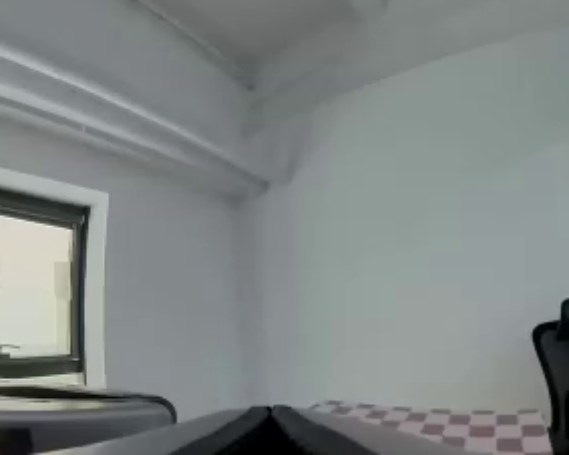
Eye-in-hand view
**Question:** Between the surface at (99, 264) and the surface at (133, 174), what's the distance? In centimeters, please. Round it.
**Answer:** ~55 centimeters

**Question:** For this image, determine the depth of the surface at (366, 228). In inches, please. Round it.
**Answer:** Roughly 68 inches from the viewpoint.

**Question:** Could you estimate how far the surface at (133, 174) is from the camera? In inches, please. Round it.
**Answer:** Roughly 64 inches.

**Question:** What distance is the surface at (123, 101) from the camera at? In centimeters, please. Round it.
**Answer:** The depth is 119 centimeters.

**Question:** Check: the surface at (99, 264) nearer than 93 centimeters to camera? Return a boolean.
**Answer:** false

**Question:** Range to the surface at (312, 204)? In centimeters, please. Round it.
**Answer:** Depth: 196 centimeters.

